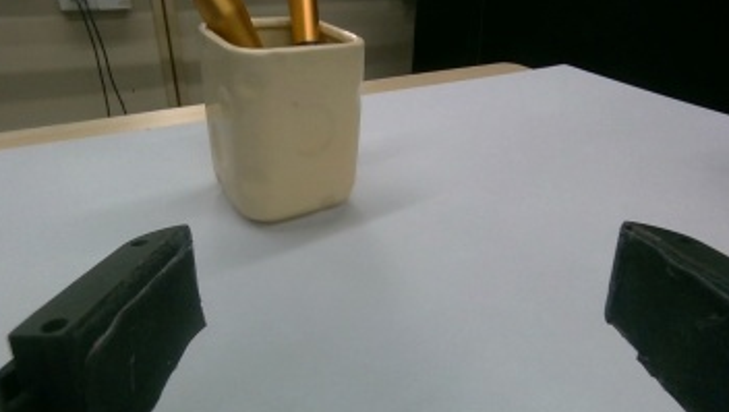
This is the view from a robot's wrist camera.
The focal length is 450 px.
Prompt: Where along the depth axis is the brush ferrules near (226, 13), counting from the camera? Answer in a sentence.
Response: The brush ferrules near (226, 13) sits 10.0 inches from the camera.

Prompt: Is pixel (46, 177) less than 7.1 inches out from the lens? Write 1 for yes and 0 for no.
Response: 0

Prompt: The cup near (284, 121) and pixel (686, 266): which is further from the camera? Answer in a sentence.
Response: For the cup near (284, 121) versus pixel (686, 266), the deeper object is the cup near (284, 121).

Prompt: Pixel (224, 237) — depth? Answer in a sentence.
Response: Measured from the camera, pixel (224, 237) is 10.7 inches away.

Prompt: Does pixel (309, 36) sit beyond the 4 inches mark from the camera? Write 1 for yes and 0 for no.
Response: 1

